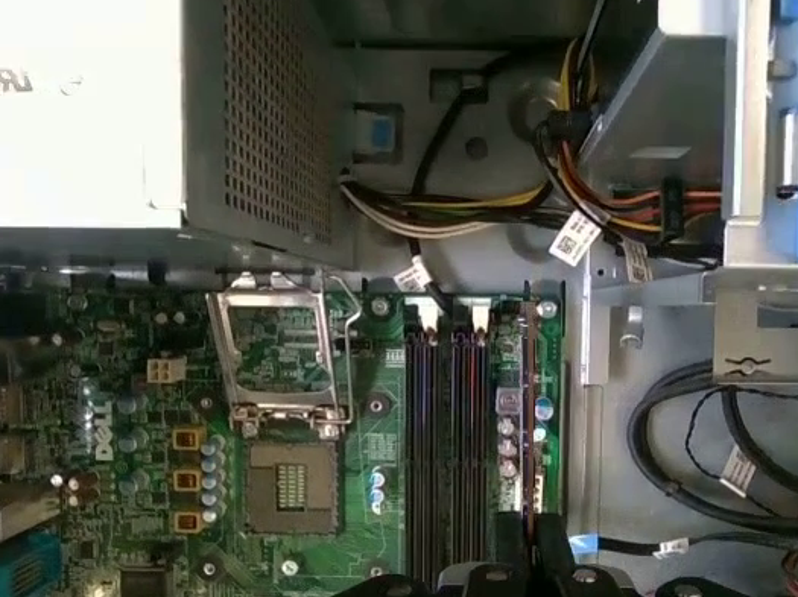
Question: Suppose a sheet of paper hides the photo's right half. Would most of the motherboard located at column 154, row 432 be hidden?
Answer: no

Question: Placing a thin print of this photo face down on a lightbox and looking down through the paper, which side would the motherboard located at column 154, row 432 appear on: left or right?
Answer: right

